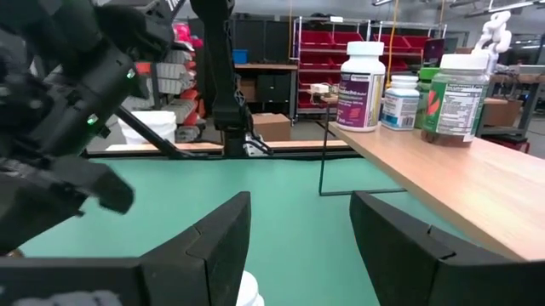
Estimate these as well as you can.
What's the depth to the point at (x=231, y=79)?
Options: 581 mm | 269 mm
581 mm
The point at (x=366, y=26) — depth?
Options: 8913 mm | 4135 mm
4135 mm
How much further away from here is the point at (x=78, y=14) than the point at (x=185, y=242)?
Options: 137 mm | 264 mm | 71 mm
137 mm
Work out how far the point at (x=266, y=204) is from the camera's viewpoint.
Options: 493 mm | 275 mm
493 mm
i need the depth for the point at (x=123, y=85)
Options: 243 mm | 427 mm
243 mm
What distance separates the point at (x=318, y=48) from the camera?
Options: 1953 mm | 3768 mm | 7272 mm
3768 mm
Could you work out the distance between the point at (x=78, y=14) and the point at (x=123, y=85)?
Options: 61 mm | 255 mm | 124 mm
61 mm
